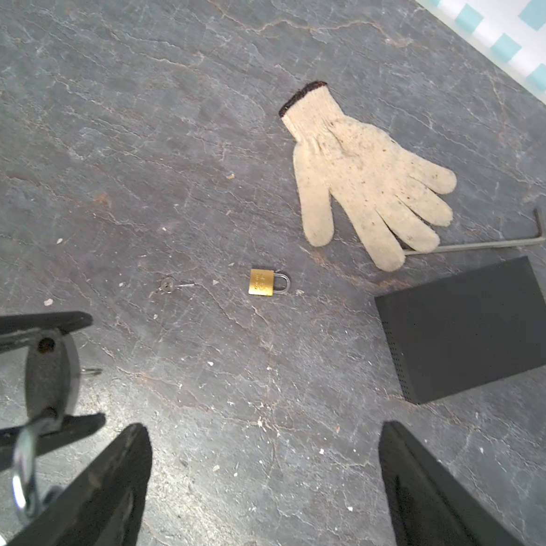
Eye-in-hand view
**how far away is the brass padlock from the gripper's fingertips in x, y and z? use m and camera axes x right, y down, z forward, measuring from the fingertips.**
[-0.002, -0.033, 0.222]

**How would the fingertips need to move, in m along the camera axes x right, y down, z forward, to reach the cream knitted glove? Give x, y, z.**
[0.098, -0.161, 0.255]

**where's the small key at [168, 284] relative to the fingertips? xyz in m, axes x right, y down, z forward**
[-0.099, -0.035, 0.229]

